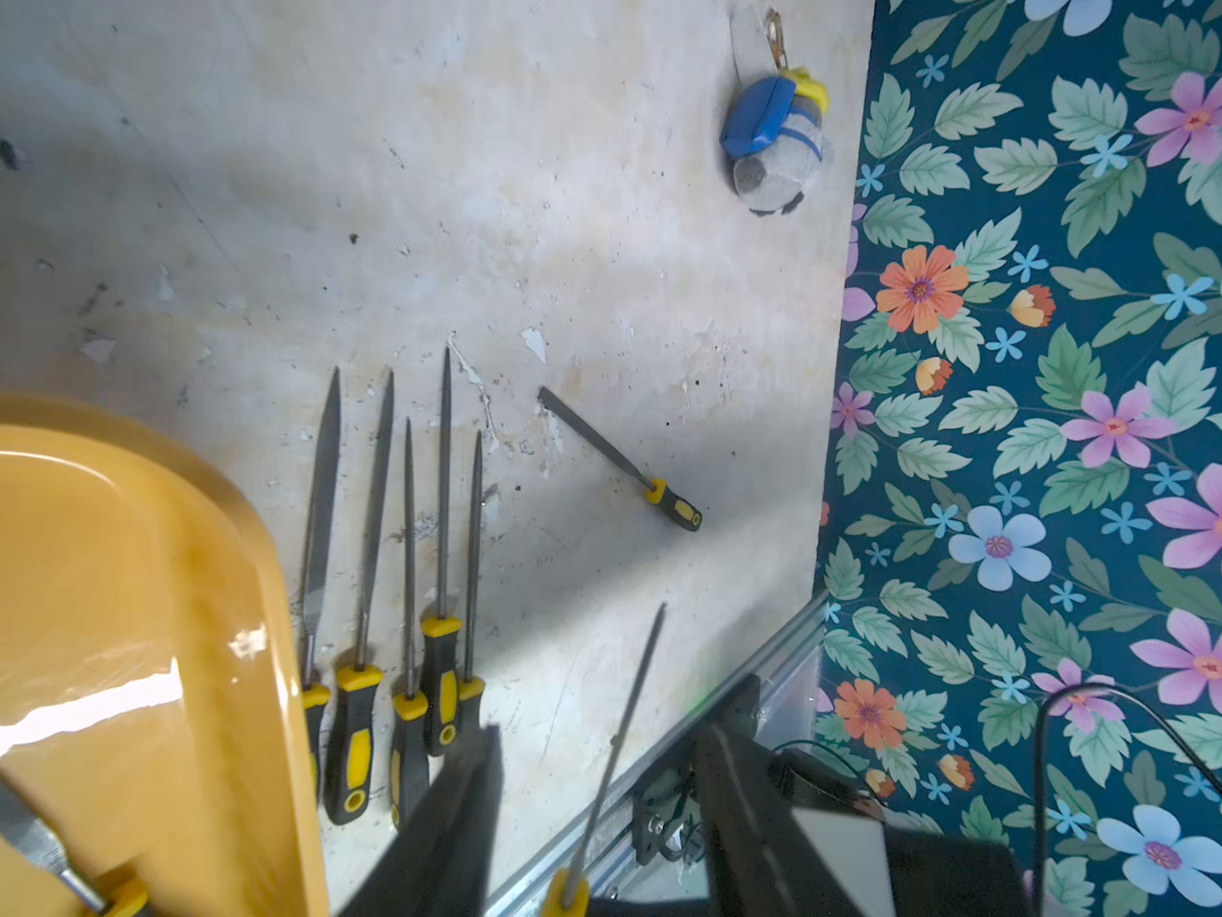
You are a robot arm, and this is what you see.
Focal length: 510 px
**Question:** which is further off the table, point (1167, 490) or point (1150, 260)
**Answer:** Point (1167, 490).

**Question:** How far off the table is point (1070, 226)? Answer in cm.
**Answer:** 18.8 cm.

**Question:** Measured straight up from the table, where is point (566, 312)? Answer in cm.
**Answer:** 0.0 cm.

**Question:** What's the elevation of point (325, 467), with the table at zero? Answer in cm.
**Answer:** 0.0 cm.

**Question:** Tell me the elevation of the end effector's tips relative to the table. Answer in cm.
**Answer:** 15.9 cm.

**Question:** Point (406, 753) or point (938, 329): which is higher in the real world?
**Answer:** Point (938, 329).

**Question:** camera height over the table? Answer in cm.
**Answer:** 21.4 cm.

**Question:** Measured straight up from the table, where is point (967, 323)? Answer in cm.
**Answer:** 11.5 cm.

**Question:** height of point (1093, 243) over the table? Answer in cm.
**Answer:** 20.7 cm.

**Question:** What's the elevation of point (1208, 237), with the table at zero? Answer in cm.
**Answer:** 27.9 cm.

